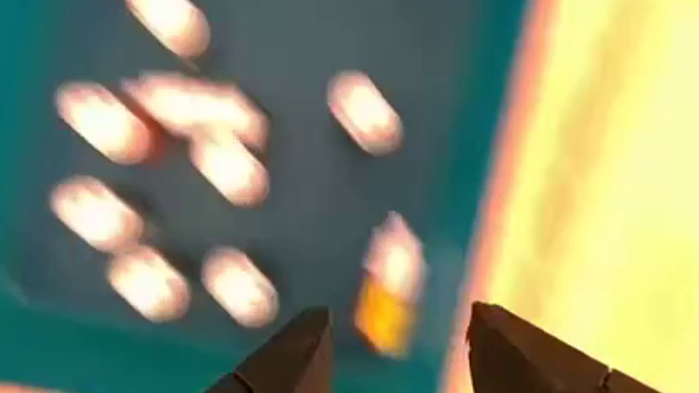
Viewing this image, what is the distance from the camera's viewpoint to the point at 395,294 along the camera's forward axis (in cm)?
21.5

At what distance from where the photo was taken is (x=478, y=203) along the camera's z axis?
0.701 ft

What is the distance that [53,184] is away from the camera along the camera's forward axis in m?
0.220

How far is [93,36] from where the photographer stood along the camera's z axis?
0.223 meters

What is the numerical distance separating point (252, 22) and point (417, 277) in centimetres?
12.5

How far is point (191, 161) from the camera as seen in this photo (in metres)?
0.225

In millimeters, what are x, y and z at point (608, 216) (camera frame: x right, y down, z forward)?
(113, 9, 239)

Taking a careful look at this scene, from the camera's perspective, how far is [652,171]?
24.2cm

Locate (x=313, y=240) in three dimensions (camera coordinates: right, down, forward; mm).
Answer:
(-15, 18, 228)

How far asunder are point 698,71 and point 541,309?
4.98 inches

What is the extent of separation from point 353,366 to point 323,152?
91 millimetres

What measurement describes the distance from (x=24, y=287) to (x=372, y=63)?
0.170 meters

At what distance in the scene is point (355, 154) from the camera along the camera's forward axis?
0.230 meters

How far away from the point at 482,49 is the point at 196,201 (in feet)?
0.442

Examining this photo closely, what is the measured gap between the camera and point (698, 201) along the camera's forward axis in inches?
9.57

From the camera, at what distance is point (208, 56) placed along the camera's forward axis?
0.742 feet

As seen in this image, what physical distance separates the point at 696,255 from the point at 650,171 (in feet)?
0.144

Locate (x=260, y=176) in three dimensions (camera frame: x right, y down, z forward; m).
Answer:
(-0.037, -0.008, 0.227)
